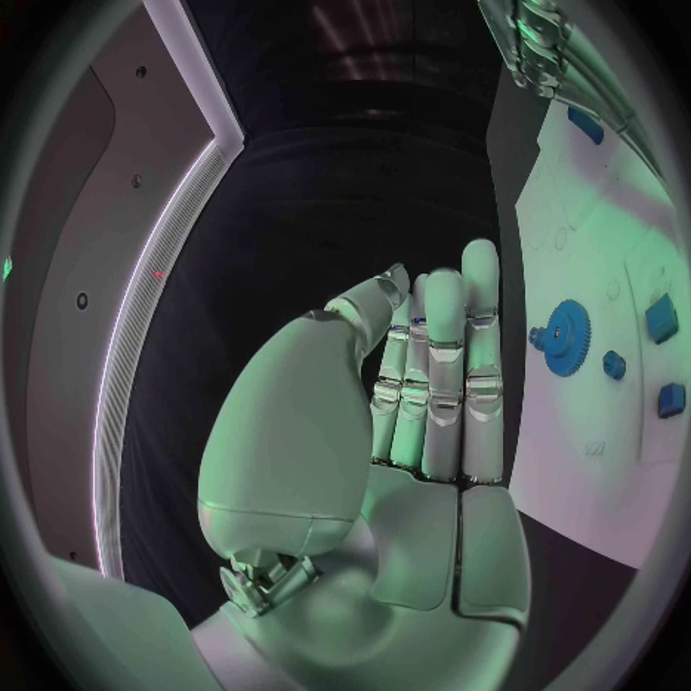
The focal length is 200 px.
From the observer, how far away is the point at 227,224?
3.177 feet

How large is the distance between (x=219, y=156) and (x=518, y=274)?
73.59 inches

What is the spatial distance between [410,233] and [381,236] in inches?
4.30

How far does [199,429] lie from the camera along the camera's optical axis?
72.1 centimetres

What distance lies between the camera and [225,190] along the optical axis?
1093 millimetres

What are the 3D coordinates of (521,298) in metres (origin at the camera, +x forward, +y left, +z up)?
(0.227, -0.264, 0.058)

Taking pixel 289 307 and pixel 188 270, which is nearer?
pixel 289 307

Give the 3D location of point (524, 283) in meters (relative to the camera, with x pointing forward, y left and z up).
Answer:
(0.220, -0.266, 0.075)

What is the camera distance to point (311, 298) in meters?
0.703

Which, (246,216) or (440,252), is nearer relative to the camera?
(440,252)

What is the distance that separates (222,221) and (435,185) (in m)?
1.161

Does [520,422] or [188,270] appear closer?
[520,422]

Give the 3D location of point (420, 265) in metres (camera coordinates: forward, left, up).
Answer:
(0.626, -0.253, 0.216)

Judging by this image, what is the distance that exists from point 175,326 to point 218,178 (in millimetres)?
969

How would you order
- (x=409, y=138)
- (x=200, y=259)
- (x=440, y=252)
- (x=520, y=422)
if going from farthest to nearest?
(x=200, y=259)
(x=409, y=138)
(x=440, y=252)
(x=520, y=422)

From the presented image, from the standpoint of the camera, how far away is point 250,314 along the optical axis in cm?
76.2

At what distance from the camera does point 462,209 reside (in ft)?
2.062

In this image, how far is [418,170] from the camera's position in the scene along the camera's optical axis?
0.716 meters

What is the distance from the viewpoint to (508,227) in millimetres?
274

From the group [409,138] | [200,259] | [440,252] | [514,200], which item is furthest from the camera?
[200,259]

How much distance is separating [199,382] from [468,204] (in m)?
1.297

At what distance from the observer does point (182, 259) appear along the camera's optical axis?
40.71 inches

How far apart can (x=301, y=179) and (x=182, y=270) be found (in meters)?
0.873
